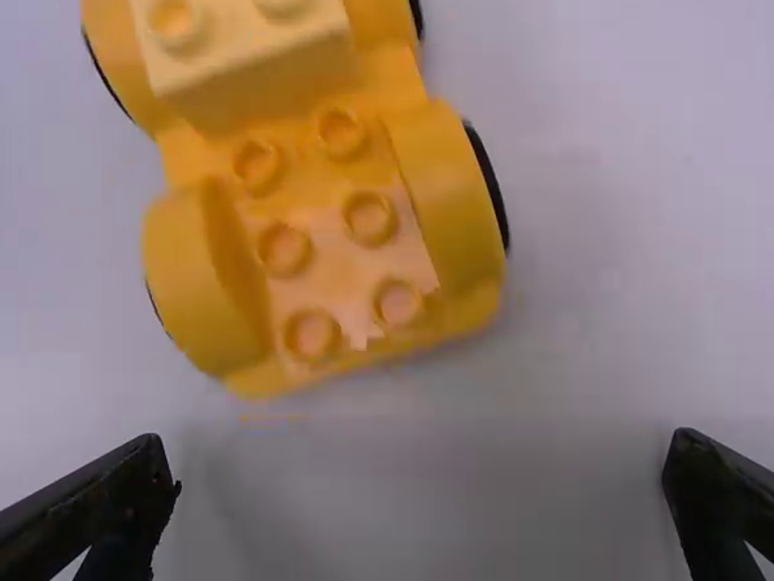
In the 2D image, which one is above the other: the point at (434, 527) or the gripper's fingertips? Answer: The gripper's fingertips.
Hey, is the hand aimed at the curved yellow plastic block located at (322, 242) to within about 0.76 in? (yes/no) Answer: no
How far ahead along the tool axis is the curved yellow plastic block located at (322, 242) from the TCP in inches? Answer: Approx. 0.5 in.
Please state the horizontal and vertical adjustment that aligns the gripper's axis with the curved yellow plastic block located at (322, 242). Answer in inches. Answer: Left: 0.7 in, up: 1.5 in.
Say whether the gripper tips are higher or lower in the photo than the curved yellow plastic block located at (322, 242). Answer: Lower.
